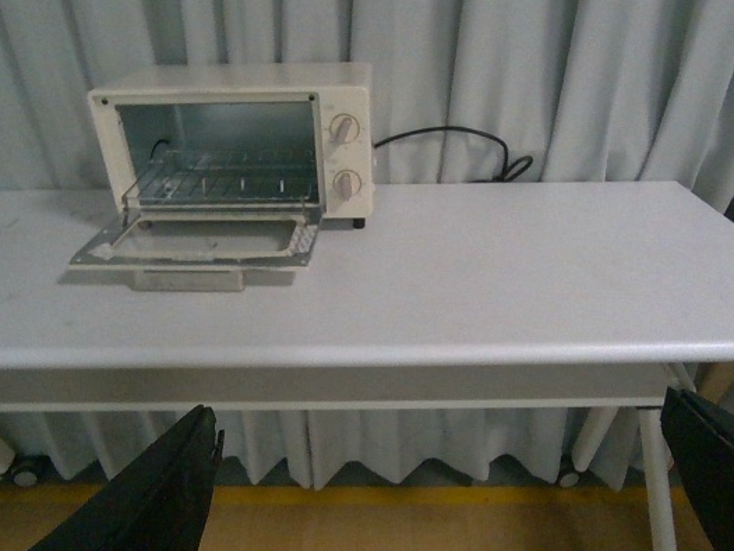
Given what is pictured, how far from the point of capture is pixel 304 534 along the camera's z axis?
1.131 meters

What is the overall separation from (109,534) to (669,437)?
0.092 meters

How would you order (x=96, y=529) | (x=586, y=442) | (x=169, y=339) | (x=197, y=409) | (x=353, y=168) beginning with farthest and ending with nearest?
1. (x=586, y=442)
2. (x=353, y=168)
3. (x=169, y=339)
4. (x=197, y=409)
5. (x=96, y=529)

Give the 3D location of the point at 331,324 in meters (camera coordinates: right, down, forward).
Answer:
(-0.037, 0.051, 0.579)

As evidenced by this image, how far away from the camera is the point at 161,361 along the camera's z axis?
0.539m

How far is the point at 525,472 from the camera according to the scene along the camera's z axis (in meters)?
1.260

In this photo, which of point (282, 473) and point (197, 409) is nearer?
point (197, 409)

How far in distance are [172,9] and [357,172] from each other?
368 mm

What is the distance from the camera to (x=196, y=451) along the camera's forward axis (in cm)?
9.2

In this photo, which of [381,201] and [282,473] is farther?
[282,473]

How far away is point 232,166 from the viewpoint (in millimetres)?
817

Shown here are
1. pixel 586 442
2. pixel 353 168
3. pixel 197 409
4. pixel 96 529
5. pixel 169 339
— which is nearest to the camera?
pixel 96 529

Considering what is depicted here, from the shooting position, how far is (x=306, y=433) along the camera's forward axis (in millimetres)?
1121

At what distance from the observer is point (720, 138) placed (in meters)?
0.861

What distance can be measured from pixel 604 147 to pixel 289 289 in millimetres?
532

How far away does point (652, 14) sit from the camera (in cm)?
76.8

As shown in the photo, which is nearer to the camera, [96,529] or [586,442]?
[96,529]

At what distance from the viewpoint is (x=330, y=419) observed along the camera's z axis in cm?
112.0

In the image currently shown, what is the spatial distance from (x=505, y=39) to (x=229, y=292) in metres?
0.522

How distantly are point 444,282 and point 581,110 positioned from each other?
38.0 cm

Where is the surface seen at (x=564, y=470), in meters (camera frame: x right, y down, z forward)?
(0.439, 0.435, 1.219)

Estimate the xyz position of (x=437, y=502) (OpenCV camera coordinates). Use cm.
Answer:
(15.4, 49.6, 119.7)

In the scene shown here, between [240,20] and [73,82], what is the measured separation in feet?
0.934
